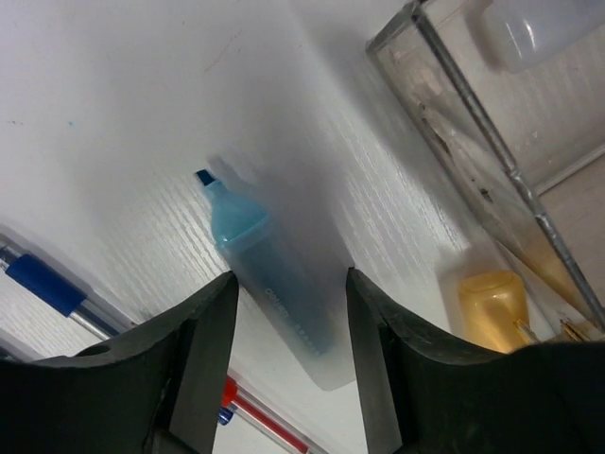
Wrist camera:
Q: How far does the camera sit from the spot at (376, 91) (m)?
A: About 0.123 m.
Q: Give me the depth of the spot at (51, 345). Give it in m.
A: Close to 0.167 m.
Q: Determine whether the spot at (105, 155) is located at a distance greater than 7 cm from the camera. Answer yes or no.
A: Yes.
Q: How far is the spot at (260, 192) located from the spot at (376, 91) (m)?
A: ~0.053 m
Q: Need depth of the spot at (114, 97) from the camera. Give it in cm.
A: About 12.8 cm from the camera.
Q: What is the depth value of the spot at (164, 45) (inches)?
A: The depth is 4.8 in.
